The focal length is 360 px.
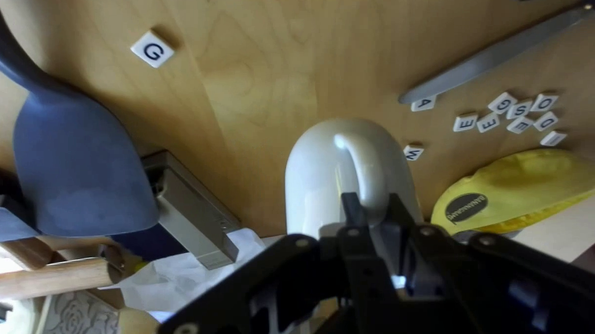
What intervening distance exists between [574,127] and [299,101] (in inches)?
11.21

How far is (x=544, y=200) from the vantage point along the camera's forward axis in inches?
14.61

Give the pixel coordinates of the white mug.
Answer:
(309,180)

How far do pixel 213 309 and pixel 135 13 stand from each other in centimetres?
18.1

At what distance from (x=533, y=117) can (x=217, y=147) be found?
0.288m

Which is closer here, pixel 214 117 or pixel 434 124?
pixel 214 117

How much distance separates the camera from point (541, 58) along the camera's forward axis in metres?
0.276

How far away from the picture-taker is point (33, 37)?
0.209 meters

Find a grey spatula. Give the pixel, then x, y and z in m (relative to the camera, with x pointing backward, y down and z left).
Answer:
(82, 161), at (-0.256, -0.004, 0.149)

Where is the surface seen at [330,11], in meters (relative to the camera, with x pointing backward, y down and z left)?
(-0.222, -0.095, -0.020)

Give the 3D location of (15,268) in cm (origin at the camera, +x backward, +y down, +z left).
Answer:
(-34.6, 9.6, 26.6)

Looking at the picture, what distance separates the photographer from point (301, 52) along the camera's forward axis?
0.242 m

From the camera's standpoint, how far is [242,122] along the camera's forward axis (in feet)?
0.929

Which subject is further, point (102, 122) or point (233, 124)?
point (233, 124)

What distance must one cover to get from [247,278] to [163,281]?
40.9 cm

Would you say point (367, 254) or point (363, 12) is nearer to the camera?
point (367, 254)

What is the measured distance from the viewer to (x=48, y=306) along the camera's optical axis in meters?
0.400

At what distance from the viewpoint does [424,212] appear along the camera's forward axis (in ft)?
1.474

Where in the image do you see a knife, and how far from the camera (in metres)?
[487, 64], 0.269 metres

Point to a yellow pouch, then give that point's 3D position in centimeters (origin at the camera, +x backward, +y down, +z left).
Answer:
(521, 190), at (-36.9, 2.4, -23.3)

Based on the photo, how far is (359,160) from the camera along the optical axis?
16.6 cm
